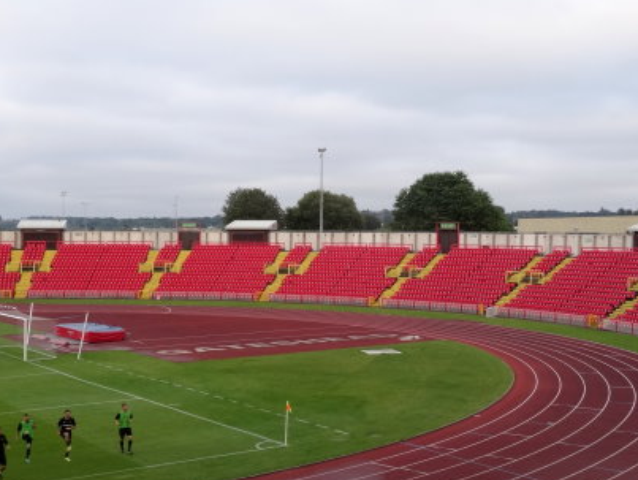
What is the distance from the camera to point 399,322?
61.7 m

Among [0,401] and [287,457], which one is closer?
[287,457]

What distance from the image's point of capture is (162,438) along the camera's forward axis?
27.3 m

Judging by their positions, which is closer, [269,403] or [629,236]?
[269,403]

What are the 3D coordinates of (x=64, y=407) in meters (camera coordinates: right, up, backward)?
(-9.86, -6.52, -31.79)

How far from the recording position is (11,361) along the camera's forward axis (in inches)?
1664

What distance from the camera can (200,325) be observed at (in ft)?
192

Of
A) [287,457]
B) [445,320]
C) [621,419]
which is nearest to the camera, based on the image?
[287,457]

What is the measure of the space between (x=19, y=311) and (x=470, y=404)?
46.7 meters

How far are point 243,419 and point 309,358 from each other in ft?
45.7

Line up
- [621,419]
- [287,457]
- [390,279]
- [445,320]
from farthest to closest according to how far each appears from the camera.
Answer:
[390,279] > [445,320] > [621,419] > [287,457]

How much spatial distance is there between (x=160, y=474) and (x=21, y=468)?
4.15 metres

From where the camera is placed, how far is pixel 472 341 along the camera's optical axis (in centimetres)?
5131

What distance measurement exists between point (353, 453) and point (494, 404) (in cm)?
942

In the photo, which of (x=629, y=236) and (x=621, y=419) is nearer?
(x=621, y=419)

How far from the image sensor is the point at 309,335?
177 ft

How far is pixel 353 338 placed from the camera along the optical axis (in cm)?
5241

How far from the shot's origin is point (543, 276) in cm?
6886

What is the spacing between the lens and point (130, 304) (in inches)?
2897

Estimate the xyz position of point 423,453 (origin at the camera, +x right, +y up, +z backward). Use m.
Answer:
(3.32, -6.79, -25.31)

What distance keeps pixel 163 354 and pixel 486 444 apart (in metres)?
23.7

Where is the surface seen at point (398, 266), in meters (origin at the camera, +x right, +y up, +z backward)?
(7.86, -2.68, -79.11)

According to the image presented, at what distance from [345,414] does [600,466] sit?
10.2m
